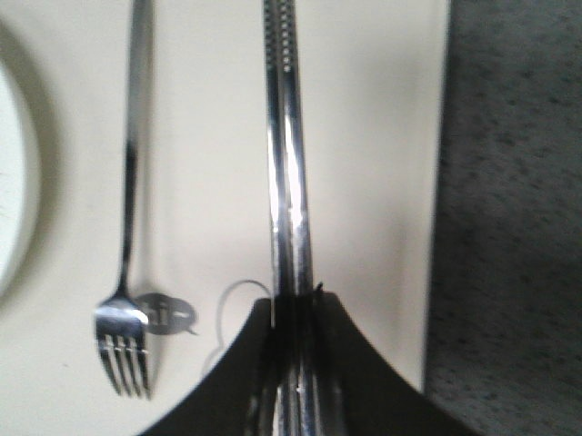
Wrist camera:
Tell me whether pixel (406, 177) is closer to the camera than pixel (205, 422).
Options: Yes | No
No
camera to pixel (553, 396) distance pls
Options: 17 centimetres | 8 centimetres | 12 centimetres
17 centimetres
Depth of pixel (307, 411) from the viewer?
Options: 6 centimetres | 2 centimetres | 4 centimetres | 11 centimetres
11 centimetres
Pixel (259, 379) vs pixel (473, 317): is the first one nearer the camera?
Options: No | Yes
Yes
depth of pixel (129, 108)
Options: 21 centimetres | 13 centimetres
21 centimetres
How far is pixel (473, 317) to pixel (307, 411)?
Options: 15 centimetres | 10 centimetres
10 centimetres
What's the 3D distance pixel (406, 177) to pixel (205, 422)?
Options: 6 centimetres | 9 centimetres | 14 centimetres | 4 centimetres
14 centimetres
